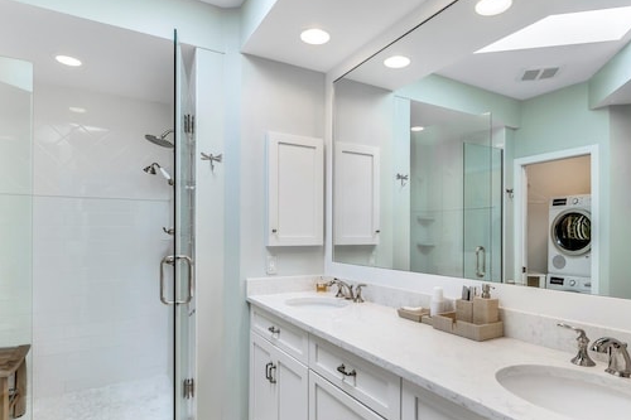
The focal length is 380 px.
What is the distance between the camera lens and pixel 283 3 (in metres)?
1.87

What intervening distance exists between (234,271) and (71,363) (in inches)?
64.1

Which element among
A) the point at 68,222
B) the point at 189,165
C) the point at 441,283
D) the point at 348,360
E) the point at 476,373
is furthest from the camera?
the point at 68,222

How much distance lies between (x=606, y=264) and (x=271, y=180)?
5.79ft

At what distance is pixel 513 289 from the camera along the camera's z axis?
4.56 feet

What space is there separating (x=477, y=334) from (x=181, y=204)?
4.63 feet

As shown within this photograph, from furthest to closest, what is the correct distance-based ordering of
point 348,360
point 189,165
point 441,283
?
point 189,165 → point 441,283 → point 348,360

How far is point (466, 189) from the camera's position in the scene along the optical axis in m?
1.66

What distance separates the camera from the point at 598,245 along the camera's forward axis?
44.7 inches

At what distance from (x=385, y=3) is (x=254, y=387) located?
7.07ft

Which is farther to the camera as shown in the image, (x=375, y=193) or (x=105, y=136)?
(x=105, y=136)

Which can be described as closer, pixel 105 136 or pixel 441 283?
pixel 441 283

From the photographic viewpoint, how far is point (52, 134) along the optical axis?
297cm

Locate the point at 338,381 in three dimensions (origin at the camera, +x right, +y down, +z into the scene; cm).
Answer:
(9, 65, 140)

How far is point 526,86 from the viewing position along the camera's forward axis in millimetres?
1418

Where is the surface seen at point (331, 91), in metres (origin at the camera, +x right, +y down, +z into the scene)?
(0.11, -0.79, 2.61)

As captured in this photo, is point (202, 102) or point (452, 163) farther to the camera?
point (202, 102)

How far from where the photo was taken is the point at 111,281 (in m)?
3.05

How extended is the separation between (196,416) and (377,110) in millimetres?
2098

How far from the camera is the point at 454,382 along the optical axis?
3.06 feet

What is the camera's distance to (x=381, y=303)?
2.07 meters

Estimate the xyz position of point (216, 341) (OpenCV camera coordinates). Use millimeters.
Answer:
(-591, 796, 2295)

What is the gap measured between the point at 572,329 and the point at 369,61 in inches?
68.4
